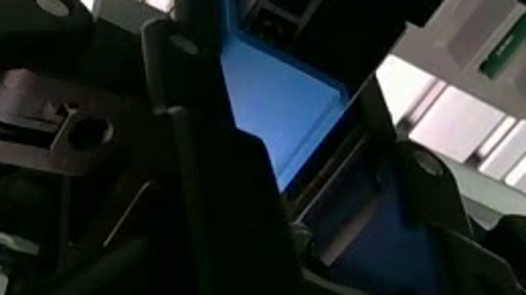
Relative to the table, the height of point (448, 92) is 0.0in.
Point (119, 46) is 7.7in above the table.
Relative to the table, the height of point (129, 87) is 8.0in.
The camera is 11.7in above the table.
